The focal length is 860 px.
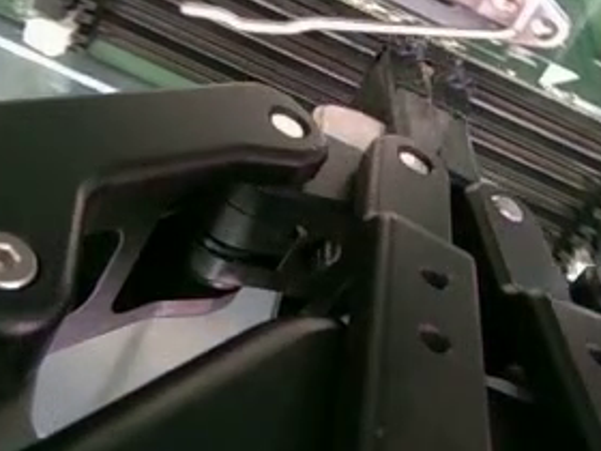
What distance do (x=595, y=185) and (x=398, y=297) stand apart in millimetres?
142

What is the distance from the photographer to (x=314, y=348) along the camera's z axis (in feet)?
0.28

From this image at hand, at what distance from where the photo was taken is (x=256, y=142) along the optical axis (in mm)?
106

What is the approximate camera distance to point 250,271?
11.1 centimetres

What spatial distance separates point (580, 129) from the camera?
204 mm

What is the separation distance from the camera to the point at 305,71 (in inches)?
8.34

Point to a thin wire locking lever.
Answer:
(288,26)

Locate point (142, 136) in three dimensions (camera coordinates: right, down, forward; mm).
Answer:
(-18, -10, 96)

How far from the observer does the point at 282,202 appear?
10.8cm

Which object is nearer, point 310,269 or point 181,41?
point 310,269

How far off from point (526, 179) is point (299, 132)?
11.8 cm

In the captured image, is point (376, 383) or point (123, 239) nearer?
point (376, 383)

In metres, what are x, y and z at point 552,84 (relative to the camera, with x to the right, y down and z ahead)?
(0.061, -0.034, 0.200)

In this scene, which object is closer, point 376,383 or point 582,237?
point 376,383

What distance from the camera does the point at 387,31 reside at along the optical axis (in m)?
0.20

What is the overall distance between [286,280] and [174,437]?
4.5 cm

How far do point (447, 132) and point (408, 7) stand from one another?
0.07m

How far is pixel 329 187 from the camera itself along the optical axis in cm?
11.4
